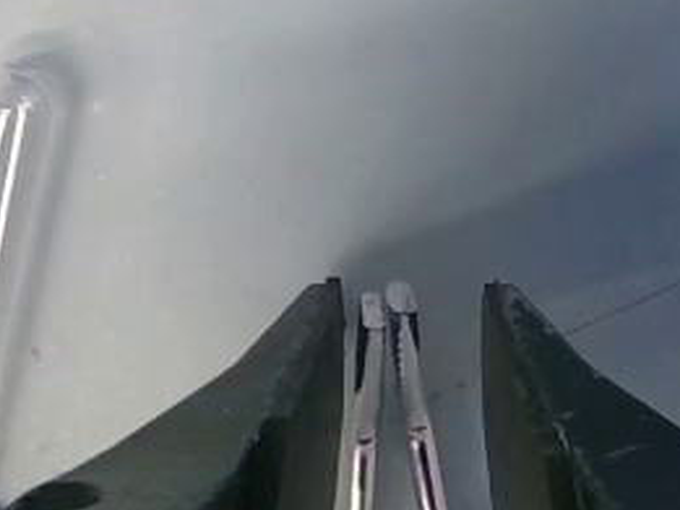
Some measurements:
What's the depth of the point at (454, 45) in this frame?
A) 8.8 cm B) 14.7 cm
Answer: B
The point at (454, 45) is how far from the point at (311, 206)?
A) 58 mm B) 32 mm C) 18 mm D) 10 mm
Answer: B
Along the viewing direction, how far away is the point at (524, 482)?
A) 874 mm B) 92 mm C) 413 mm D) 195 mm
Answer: B
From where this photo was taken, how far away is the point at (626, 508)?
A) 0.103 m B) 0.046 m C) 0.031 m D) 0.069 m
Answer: D
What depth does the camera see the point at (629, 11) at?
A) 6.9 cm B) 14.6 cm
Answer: B
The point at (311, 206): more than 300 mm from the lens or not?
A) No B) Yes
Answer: A
